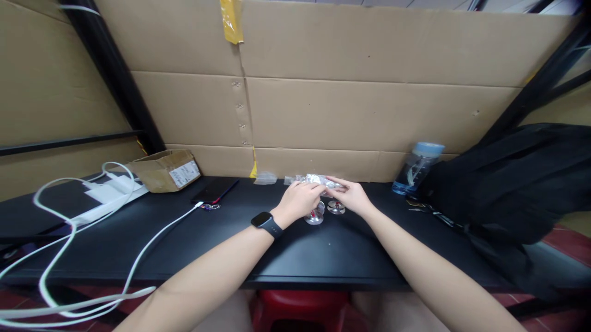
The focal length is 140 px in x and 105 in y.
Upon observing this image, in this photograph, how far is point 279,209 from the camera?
31.8 centimetres

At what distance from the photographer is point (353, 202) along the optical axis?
34.9 centimetres

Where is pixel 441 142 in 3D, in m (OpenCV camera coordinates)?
(0.496, -0.102, 0.515)

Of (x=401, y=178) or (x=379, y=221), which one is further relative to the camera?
(x=401, y=178)

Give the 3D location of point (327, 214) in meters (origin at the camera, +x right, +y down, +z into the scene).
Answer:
(0.076, 0.193, 0.421)

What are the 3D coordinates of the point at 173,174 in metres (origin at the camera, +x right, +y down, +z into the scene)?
(-0.405, 0.045, 0.456)

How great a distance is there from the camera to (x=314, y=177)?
1.458 ft

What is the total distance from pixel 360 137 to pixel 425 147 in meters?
0.194

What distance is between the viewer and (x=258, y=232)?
0.265 meters

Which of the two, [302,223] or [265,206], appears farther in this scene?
[265,206]

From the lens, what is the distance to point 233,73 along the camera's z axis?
1.302ft

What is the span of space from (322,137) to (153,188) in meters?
0.589

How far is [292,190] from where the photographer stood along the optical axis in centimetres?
35.2

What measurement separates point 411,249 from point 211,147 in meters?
0.649

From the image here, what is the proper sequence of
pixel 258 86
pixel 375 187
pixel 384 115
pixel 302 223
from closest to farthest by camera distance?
1. pixel 302 223
2. pixel 258 86
3. pixel 384 115
4. pixel 375 187

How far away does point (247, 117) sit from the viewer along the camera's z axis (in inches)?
18.28

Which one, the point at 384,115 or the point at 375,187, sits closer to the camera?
the point at 384,115

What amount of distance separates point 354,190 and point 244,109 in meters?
0.445

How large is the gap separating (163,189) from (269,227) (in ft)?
1.406

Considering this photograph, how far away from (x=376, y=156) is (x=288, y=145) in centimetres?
33.6

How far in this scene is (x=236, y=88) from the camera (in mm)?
412

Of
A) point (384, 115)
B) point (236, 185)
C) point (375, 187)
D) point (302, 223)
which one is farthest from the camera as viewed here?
point (375, 187)

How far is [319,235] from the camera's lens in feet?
1.116
